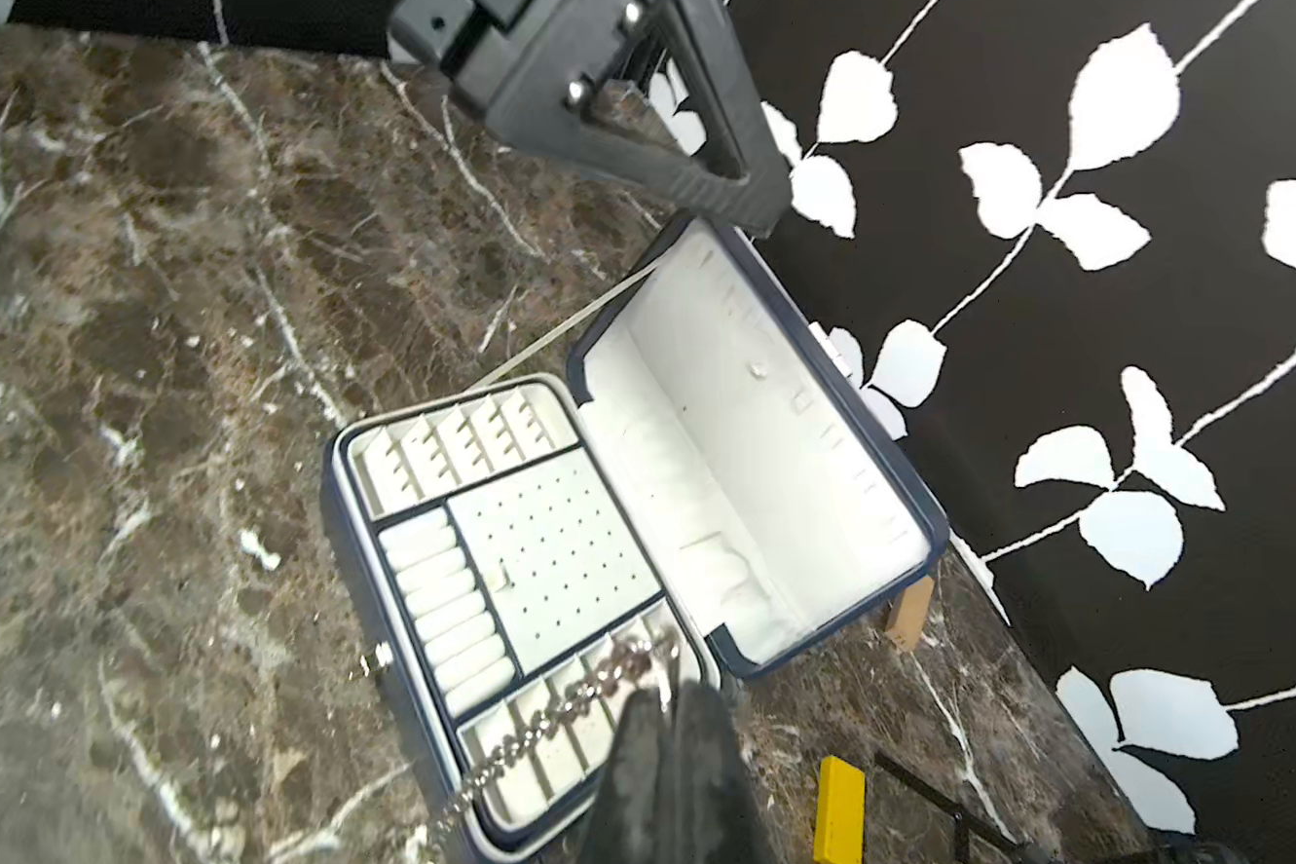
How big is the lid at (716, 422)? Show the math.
Actual size ~ 23.4 cm
Edge pixels: (626, 293), (853, 617)
Size in pixels = sqrt((853 - 626)**2 + (617 - 293)**2) = 396 px
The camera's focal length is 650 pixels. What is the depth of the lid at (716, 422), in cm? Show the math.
Distance = focal length * actual size / size in pixels = 650 * 23.4 / 396 = 38.4 cm
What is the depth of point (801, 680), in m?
0.500
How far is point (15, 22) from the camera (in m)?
0.549
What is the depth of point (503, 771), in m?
0.322
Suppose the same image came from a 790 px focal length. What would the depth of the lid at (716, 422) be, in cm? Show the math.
Distance = focal length * actual size / size in pixels = 790 * 23.4 / 396 = 46.7 cm
